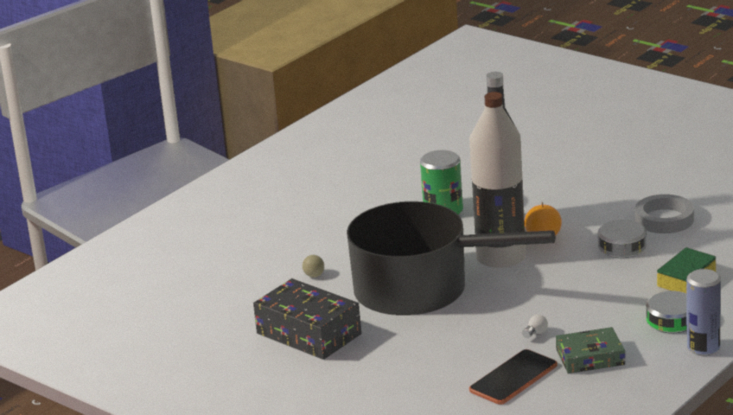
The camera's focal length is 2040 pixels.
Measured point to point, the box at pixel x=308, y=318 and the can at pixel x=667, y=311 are 59 cm apart.
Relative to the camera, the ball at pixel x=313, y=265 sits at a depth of 356 cm.
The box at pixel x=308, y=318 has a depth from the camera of 334 cm.
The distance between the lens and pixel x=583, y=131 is 402 cm.
